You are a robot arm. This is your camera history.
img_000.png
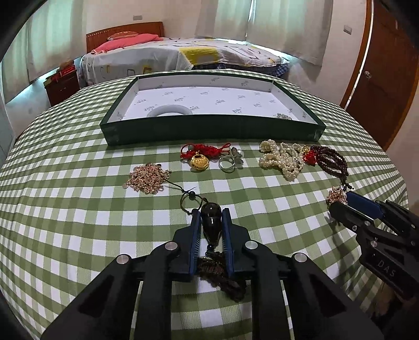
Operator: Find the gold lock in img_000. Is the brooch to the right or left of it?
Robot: right
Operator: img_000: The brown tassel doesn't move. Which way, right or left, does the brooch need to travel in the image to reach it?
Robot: left
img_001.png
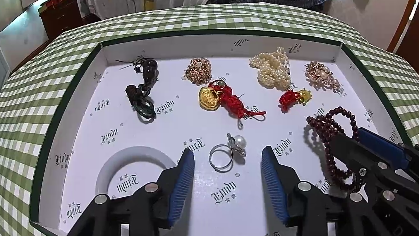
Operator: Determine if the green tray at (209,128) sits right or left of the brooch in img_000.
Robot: left
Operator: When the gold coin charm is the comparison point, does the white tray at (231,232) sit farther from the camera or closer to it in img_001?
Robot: closer
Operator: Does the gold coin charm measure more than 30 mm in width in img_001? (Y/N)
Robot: N
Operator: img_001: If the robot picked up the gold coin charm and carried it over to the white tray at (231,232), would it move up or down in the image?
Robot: down
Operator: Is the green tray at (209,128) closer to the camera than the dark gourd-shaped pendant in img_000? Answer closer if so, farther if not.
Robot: farther
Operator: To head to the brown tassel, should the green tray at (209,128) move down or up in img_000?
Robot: down
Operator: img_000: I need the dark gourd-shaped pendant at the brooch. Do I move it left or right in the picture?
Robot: right
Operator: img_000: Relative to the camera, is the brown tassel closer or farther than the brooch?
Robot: closer
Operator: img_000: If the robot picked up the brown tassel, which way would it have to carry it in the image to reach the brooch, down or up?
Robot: up
